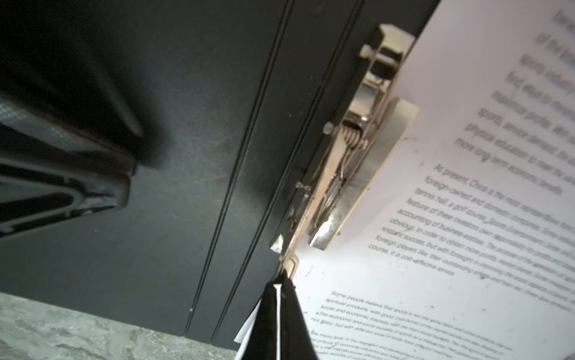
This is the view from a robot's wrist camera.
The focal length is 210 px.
How far does the spot at pixel (338,203) lie from the point of view of this shot, in inches? Tell me briefly. -> Roughly 3.4 inches.
What's the range from the camera to the spot at pixel (273,159), in inches? Tell me briefly. -> I'd say 3.4 inches.
Find the depth of the spot at pixel (160,193). (Unit: inches) Tell me briefly. -> It's 3.6 inches away.
i need the depth for the spot at pixel (482,324)
(Unit: inches) Tell me briefly. -> Roughly 5.6 inches from the viewpoint.
So how far away from us is the spot at pixel (397,305) in this picture, in inches? Tell me briefly. -> The depth is 5.1 inches.
Okay, the spot at pixel (172,344) versus the spot at pixel (469,310): which one's closer to the camera? Tell me briefly. -> The spot at pixel (469,310) is closest.
Estimate the real-world distance between the spot at pixel (273,159) and the spot at pixel (160,193). (Unit: inches) Tell me briefly. -> Looks like 2.1 inches.
